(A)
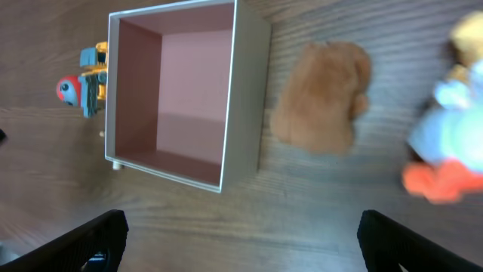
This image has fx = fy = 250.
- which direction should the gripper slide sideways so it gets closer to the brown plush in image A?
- right
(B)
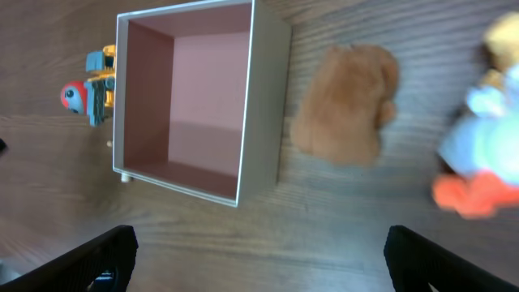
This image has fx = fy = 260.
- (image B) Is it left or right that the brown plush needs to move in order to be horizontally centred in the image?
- left
